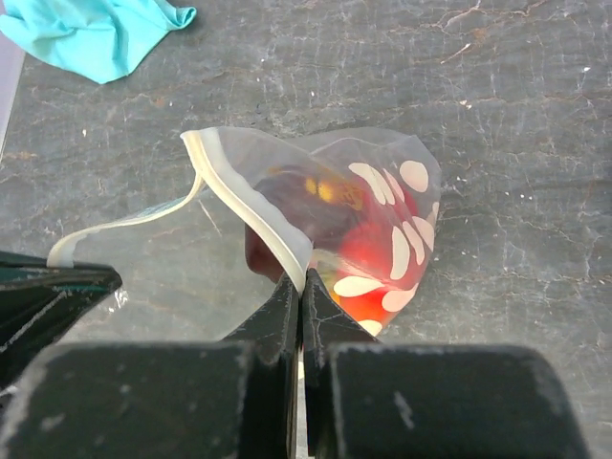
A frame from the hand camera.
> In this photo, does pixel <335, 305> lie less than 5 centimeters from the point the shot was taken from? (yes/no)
No.
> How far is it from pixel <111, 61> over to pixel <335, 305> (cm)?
52.3 centimeters.
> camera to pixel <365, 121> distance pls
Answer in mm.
405 millimeters.
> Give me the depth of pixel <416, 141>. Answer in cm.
38.8 centimeters.
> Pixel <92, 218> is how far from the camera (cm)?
50.3 centimeters.
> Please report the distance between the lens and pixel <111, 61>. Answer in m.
0.485 meters.
